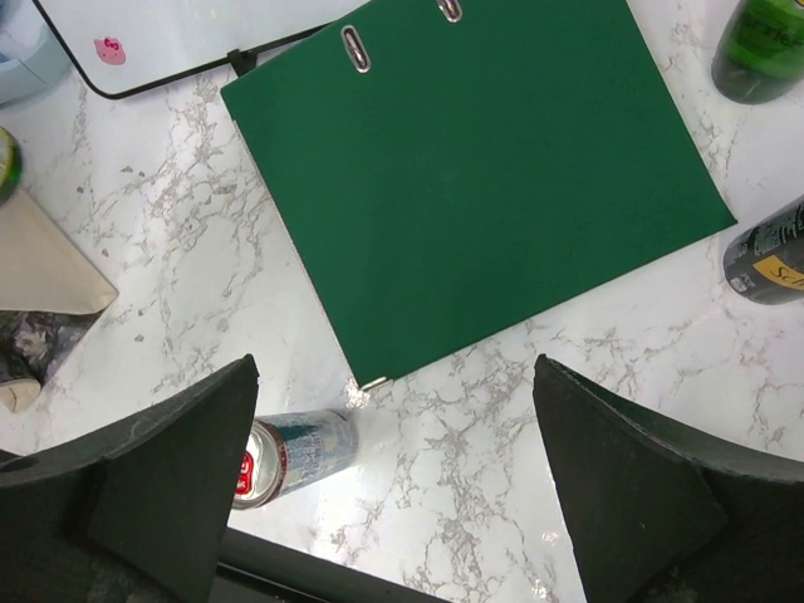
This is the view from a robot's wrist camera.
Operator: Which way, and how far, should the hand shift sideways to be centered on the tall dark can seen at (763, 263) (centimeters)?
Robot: Right by 22.8 cm
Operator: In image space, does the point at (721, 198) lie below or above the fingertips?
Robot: Above
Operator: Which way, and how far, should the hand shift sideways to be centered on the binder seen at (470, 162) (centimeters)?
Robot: Right by 5.9 cm
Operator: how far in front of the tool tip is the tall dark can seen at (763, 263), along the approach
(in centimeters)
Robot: 13.1 cm
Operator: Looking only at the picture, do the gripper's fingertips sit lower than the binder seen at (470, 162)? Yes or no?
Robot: Yes
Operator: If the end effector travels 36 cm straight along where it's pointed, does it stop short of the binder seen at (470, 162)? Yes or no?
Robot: No
